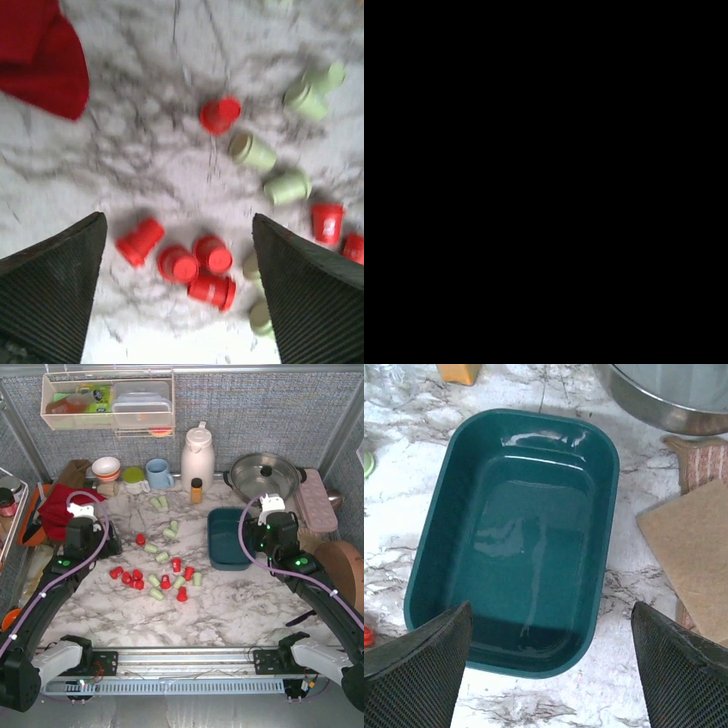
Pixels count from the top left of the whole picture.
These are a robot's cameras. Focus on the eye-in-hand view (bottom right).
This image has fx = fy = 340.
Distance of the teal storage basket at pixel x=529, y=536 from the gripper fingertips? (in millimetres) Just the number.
223
